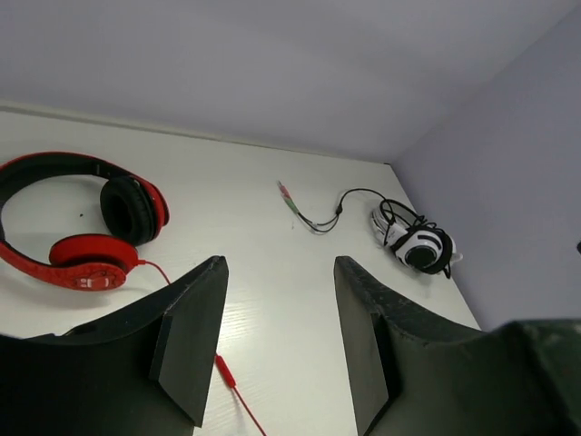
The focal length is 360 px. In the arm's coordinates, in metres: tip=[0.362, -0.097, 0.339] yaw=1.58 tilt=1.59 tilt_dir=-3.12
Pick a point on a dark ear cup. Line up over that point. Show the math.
Dark ear cup: at (128, 211)
Going straight down, the gripper lands at: (116, 414)
Error right in the picture ≈ -0.059 m, after correcting for the viewing angle (in raw pixels, the point is right of the landing spot)
Error up in the picture ≈ 0.195 m
Picture right, in the arm's axes = (cos(yaw), sin(yaw)) = (cos(1.58), sin(1.58)) = (-0.009, 1.000)
Picture up, in the arm's axes = (-sin(yaw), cos(yaw)) = (-1.000, -0.009)
Move = error right × picture right + error up × picture up = -0.059 × (-0.009, 1.000) + 0.195 × (-1.000, -0.009) = (-0.194, -0.061) m
New position = tip + move = (0.362, -0.097) + (-0.194, -0.061) = (0.168, -0.158) m
Distance to move = √((-0.194)² + (-0.061)²) = 0.203 m
Lined up before the move (within 0.02 m)? 0.203 ≥ 0.02, so no
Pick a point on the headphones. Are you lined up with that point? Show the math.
Headphones: at (87, 262)
Going straight down, the gripper lands at: (116, 414)
Error right in the picture ≈ -0.077 m
Error up in the picture ≈ 0.115 m
Picture right, in the arm's axes = (cos(yaw), sin(yaw)) = (cos(1.58), sin(1.58)) = (-0.009, 1.000)
Picture up, in the arm's axes = (-sin(yaw), cos(yaw)) = (-1.000, -0.009)
Move = error right × picture right + error up × picture up = -0.077 × (-0.009, 1.000) + 0.115 × (-1.000, -0.009) = (-0.114, -0.078) m
New position = tip + move = (0.362, -0.097) + (-0.114, -0.078) = (0.248, -0.175) m
Distance to move = √((-0.114)² + (-0.078)²) = 0.138 m
Lined up (within 0.02 m)? 0.138 ≥ 0.02, so no
